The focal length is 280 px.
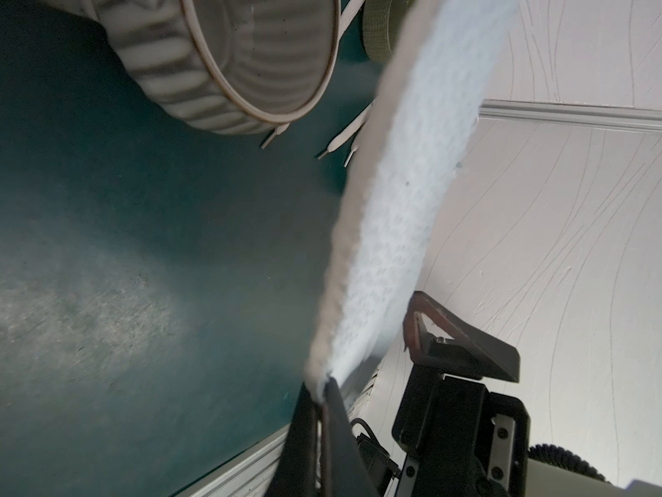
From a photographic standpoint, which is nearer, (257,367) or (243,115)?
(243,115)

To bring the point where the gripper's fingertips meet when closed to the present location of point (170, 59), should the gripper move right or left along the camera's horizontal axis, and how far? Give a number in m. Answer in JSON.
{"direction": "left", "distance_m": 0.053}

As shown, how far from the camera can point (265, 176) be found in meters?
0.230

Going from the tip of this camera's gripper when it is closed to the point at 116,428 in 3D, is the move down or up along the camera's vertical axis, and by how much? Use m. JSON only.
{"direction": "down", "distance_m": 0.071}

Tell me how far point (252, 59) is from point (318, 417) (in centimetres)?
16.5

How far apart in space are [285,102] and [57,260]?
0.137 m

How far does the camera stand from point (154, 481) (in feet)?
0.777

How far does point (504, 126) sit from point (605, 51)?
0.691ft

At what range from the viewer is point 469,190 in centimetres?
75.3

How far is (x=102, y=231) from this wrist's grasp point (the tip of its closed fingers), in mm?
142

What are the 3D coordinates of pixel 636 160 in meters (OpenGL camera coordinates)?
(0.650, 0.176, -0.626)

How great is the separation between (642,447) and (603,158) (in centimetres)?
55.0

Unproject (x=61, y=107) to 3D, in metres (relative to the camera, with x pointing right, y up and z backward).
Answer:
(-0.122, 0.060, -0.117)

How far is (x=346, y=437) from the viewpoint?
7.1 centimetres

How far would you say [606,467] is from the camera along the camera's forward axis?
1.931 feet

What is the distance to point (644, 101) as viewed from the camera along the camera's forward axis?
61.9cm

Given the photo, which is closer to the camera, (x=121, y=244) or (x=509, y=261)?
(x=121, y=244)

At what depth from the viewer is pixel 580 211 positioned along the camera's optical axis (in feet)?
2.141

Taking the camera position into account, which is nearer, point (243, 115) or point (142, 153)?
point (243, 115)

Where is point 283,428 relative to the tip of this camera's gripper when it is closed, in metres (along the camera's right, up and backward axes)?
(-0.066, -0.200, -0.317)

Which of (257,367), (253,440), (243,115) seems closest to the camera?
(243,115)

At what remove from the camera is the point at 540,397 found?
0.641 m

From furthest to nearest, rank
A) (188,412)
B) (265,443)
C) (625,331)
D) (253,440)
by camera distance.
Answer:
1. (625,331)
2. (265,443)
3. (253,440)
4. (188,412)

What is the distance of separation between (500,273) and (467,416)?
0.619 meters

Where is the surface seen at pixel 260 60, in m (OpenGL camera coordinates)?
(-0.039, 0.097, -0.148)

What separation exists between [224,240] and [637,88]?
0.864 metres

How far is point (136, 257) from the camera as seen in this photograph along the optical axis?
0.165 m
